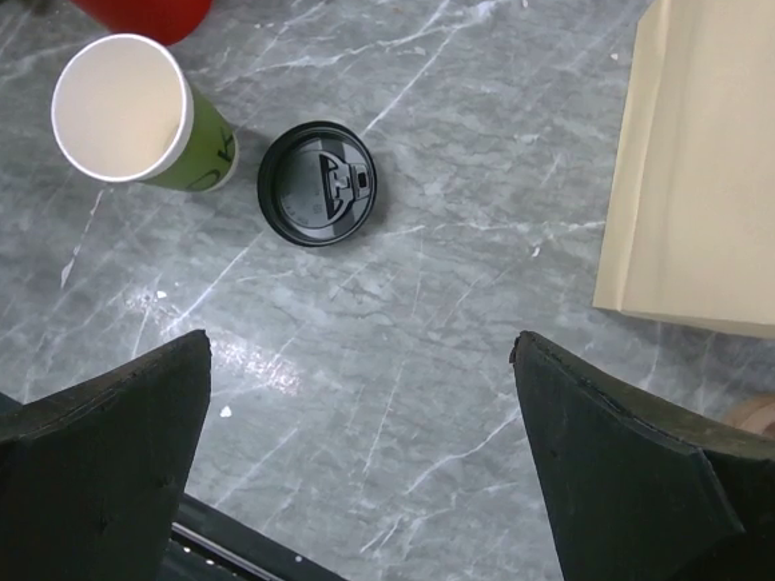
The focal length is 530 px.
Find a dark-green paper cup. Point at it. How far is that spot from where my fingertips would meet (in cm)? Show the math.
Where the fingertips would meet: pixel (362, 341), depth: about 14.9 cm
Dark-green paper cup: pixel (134, 114), depth: about 32.6 cm
Ahead = object depth - fingertip depth = 32.6 - 14.9 = 17.7 cm
Right of the fingertips: about -14.9 cm
Down from the fingertips: about -12.0 cm
Straight-line distance = sqrt(ahead^2 + right^2 + down^2) = sqrt(17.7^2 + (-14.9)^2 + (-12.0)^2) = 26.1 cm
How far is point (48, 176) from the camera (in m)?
0.438
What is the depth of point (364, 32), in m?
0.405
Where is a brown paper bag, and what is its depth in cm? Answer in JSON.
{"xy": [719, 159], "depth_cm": 22.5}
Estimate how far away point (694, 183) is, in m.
0.243
